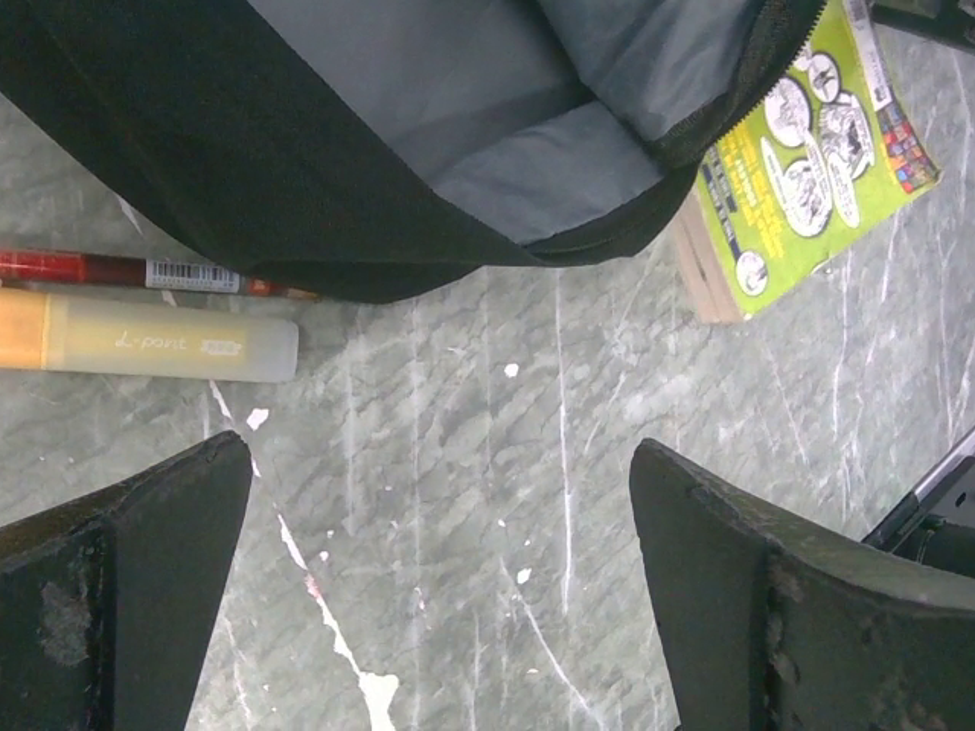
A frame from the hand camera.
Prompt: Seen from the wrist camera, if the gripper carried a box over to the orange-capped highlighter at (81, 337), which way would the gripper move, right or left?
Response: left

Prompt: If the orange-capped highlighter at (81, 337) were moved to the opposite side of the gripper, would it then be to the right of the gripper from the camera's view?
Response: yes

